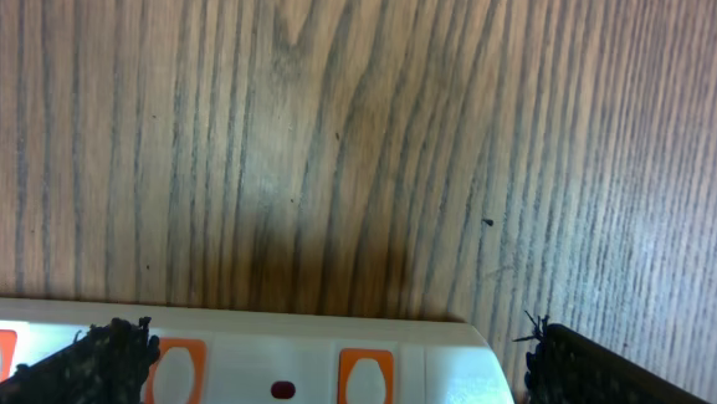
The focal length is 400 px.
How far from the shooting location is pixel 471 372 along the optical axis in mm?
118

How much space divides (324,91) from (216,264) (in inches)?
2.62

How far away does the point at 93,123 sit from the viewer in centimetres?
12.6

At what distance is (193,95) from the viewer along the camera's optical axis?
4.96 inches

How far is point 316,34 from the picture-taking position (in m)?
0.125

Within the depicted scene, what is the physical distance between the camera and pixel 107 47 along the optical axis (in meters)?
0.123

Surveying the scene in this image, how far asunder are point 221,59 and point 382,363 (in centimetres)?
10.5

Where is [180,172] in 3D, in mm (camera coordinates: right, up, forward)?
(-58, 10, 129)

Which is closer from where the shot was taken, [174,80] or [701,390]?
[174,80]

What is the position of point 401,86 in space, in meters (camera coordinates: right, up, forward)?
(0.014, 0.037, 0.129)

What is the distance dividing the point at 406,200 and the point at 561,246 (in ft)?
0.179

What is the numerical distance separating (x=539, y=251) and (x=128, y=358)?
12.3 centimetres

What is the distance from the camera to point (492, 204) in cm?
13.4

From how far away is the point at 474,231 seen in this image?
0.443 ft

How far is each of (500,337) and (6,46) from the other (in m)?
0.187

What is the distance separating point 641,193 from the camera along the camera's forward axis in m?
0.137

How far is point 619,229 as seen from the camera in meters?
0.138

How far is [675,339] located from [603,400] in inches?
3.79

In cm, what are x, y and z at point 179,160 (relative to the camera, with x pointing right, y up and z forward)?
(-5.8, 1.3, 12.8)
